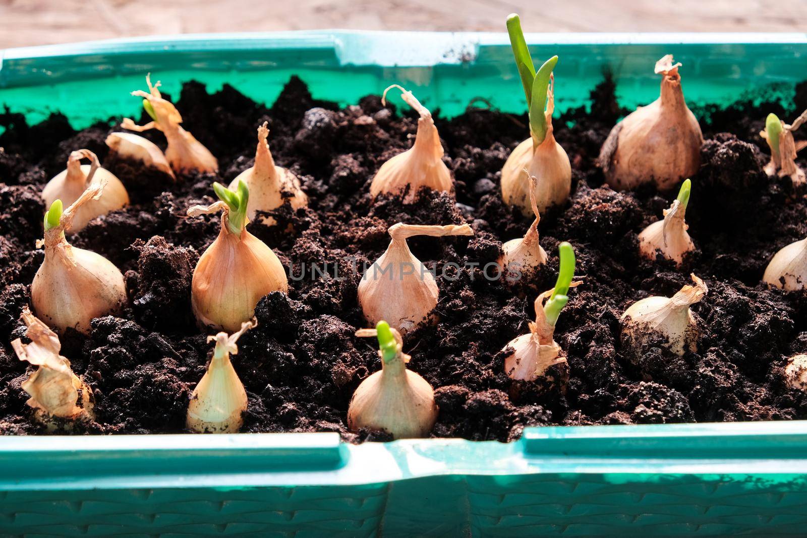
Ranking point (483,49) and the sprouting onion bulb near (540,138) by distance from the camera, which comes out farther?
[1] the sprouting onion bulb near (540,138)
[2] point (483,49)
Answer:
[2]
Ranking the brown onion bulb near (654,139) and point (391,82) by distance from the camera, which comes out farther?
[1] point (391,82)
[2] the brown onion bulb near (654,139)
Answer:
[1]
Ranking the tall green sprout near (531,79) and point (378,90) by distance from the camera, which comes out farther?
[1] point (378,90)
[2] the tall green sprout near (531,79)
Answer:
[1]
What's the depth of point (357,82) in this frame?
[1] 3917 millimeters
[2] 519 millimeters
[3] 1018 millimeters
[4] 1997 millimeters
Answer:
[2]
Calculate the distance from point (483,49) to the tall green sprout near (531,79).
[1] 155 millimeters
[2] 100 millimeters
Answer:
[2]
